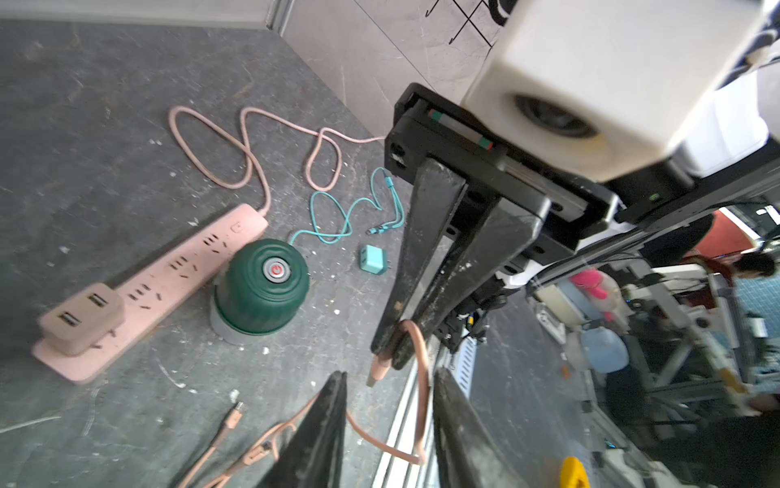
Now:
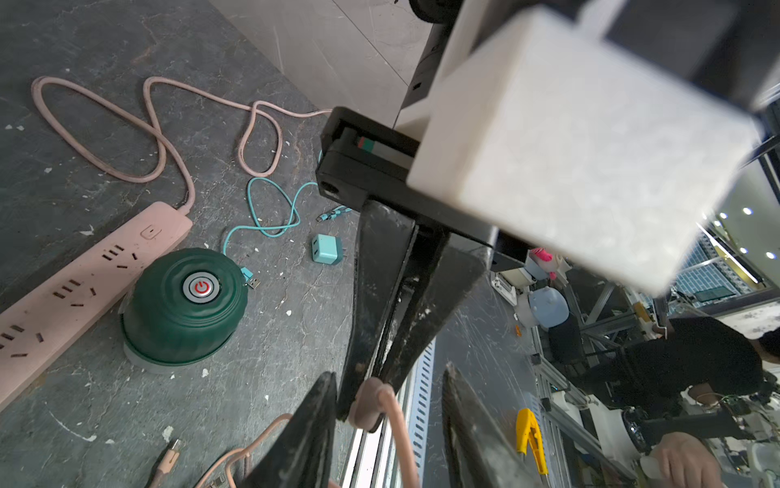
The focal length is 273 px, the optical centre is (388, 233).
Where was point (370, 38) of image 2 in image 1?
[425, 75]
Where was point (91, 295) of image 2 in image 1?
[194, 270]
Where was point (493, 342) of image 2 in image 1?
[536, 378]
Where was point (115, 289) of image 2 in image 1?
[209, 268]
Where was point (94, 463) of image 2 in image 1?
[181, 406]
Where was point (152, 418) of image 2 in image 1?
[224, 379]
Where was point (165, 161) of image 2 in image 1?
[251, 173]
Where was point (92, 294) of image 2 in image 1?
[194, 269]
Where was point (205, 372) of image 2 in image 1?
[266, 350]
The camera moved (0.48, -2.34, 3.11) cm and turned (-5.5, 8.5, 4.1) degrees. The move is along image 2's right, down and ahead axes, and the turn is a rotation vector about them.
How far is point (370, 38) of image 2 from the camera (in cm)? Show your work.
Same point in image 1: (425, 75)
Lens distortion: small, but non-square pixels can throw off triangulation
Depth by eye ≈ 63.2 cm
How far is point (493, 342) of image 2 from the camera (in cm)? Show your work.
Same point in image 1: (536, 378)
Lens distortion: small, but non-square pixels can throw off triangulation
Depth by eye ≈ 69.6 cm
